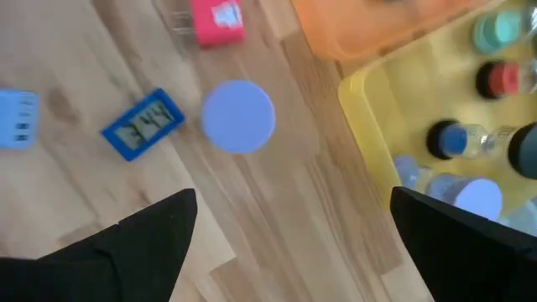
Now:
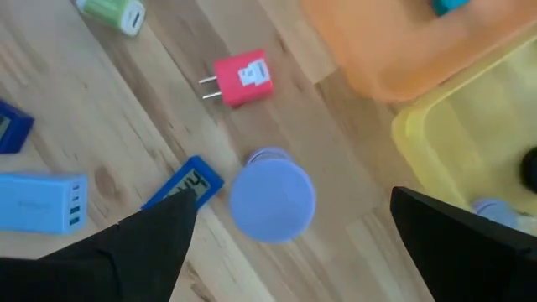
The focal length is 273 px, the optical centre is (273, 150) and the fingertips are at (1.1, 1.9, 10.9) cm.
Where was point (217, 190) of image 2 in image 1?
[179, 123]
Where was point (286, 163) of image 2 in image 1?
[255, 85]
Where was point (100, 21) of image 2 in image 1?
out of view
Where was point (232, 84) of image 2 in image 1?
[205, 18]
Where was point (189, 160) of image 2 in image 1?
[153, 92]
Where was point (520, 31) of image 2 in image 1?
[439, 18]
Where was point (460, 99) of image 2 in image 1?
[393, 70]
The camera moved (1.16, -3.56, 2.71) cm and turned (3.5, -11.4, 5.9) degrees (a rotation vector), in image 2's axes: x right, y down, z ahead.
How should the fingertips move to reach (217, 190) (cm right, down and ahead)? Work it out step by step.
In image 1: (179, 123)
Lens distortion: small
With the camera's turn undone = (179, 123) rotated by (-3.5, 11.4, -5.9) degrees = (235, 147)
Shift in y = 147 - 190 = -43 px
Pixels from centre = 147 - 150 = -3 px
Depth = (focal length * move down - pixels from centre * move ahead) / shift = (273 * (-3.56) - (-3) * 2.71) / (-43) = (-971.88 - (-8.13)) / (-43) = -963.75 / (-43) = 22.4 cm
Right of the camera = (x - centre x) * depth / focal length = (217 - 273) * 22.4 / 273 = -4.6 cm
Down from the camera = (y - centre y) * depth / focal length = (190 - 150) * 22.4 / 273 = 3.3 cm
From the fingertips = (right, down, depth) - fingertips = (-4.6, 3.3, 22.4) - (1.1, 1.9, 10.9) = (-5.7, 1.4, 11.5) cm
Between the fingers? no
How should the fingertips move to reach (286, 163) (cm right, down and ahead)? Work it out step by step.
In image 1: (255, 85)
Lens distortion: small
With the camera's turn undone = (255, 85) rotated by (-3.5, 11.4, -5.9) degrees = (304, 102)
Shift in y = 102 - 163 = -61 px
Pixels from centre = 102 - 150 = -48 px
Depth = (focal length * move down - pixels from centre * move ahead) / shift = (273 * (-3.56) - (-48) * 2.71) / (-61) = (-971.88 - (-130.08)) / (-61) = -841.8 / (-61) = 13.8 cm
Right of the camera = (x - centre x) * depth / focal length = (286 - 273) * 13.8 / 273 = 0.7 cm
Down from the camera = (y - centre y) * depth / focal length = (163 - 150) * 13.8 / 273 = 0.7 cm
From the fingertips = (right, down, depth) - fingertips = (0.7, 0.7, 13.8) - (1.1, 1.9, 10.9) = (-0.4, -1.2, 2.9) cm
Between the fingers? no
